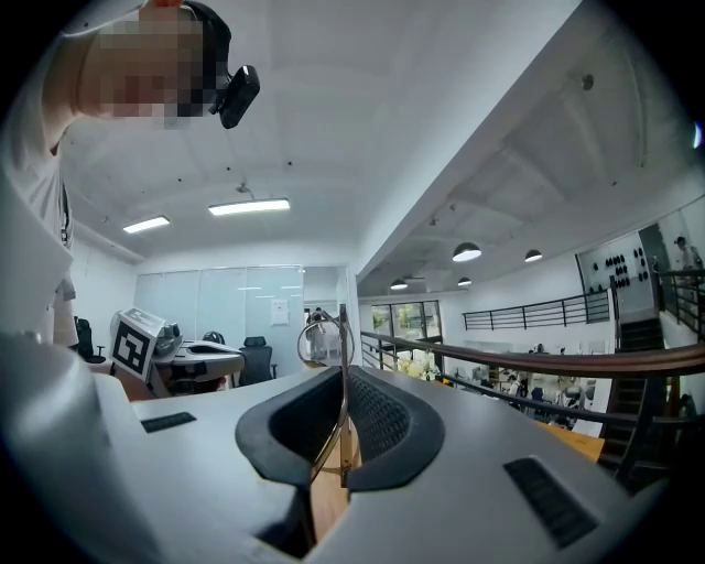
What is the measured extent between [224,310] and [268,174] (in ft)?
8.681

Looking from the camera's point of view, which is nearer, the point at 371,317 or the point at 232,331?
the point at 232,331

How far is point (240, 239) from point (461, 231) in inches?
233.41

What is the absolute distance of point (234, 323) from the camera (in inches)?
108.15

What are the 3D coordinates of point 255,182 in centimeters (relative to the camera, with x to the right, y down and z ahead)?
(-175.0, -181.9, 249.5)

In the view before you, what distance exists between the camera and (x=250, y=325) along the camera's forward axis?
280.7 cm

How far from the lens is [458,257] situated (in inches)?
105.87

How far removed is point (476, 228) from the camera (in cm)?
429.7

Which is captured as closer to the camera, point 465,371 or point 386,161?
point 386,161

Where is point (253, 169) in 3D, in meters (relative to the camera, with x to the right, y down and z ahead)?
(-1.675, -1.948, 2.282)

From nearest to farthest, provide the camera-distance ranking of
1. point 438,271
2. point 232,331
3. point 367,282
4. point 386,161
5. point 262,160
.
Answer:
1. point 386,161
2. point 262,160
3. point 232,331
4. point 438,271
5. point 367,282

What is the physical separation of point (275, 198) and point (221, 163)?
55.95 inches

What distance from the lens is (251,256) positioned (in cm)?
308.4

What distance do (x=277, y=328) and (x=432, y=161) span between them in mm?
3258

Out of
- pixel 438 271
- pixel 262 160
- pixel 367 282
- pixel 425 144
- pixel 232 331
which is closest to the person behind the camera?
pixel 425 144

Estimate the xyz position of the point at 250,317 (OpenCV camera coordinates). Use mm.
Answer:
(-1915, 656, 2838)

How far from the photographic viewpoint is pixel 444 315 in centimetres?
736.8

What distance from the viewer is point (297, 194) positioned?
113.73 inches

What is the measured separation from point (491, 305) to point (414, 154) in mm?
7259

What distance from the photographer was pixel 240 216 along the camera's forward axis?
3103 millimetres

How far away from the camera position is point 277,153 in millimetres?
2092

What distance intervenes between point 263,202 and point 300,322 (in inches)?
83.42

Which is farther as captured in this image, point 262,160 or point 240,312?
point 240,312
